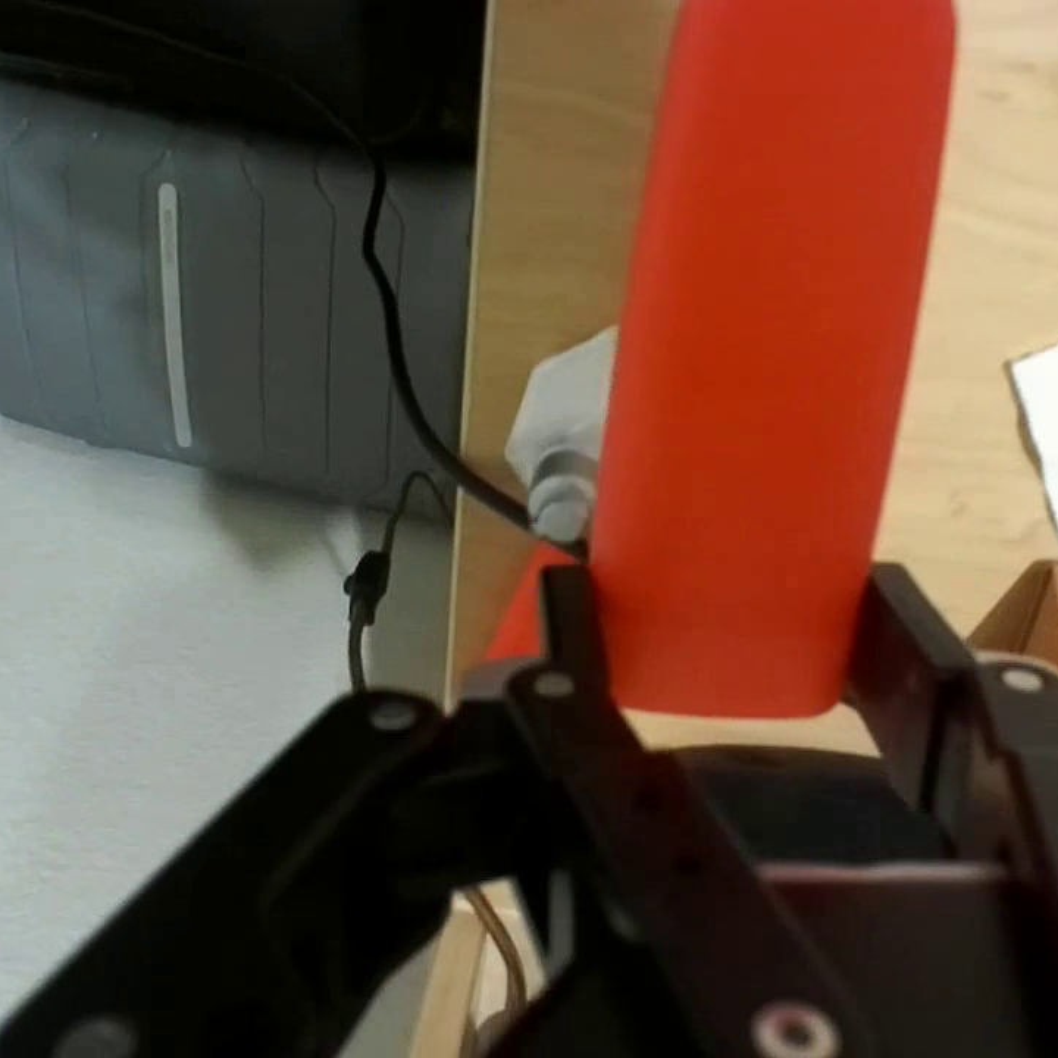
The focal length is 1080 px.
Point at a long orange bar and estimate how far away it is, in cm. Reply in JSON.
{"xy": [767, 353], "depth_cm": 15.2}
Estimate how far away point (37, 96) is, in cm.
89.4
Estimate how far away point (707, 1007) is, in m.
0.071
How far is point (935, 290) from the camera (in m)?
0.282
